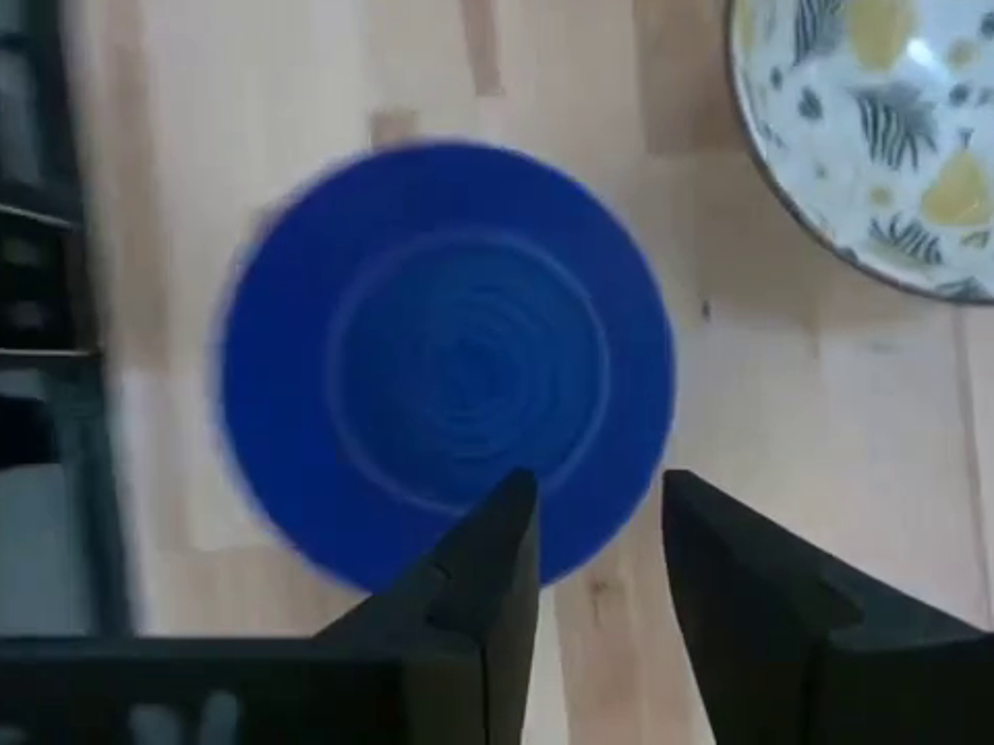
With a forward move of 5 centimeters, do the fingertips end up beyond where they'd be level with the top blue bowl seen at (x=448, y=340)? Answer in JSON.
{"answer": false}
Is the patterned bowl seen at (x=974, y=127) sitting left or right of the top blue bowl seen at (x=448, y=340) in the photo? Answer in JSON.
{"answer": "right"}
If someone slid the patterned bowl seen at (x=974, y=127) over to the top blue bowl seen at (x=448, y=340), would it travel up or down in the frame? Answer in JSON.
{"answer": "down"}
